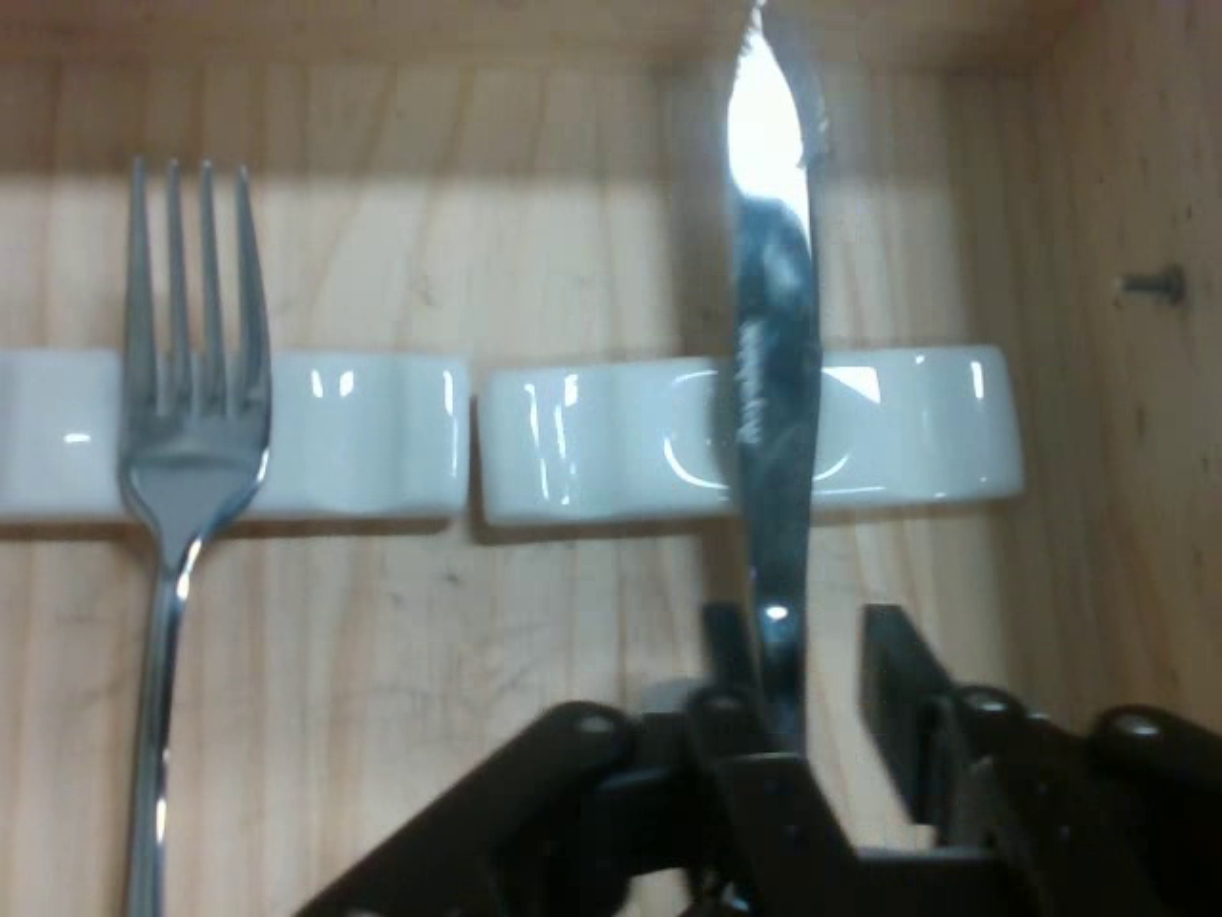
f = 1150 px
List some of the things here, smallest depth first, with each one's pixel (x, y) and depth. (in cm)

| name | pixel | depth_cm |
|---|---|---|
| metal screw | [592, 725] | 13.4 |
| metal screw | [1135, 725] | 13.5 |
| metal screw | [980, 700] | 13.9 |
| silver fork | [195, 434] | 22.1 |
| metal screw | [1169, 283] | 22.3 |
| white ceramic cutlery rest | [354, 434] | 22.8 |
| white ceramic cutlery rest | [581, 444] | 23.3 |

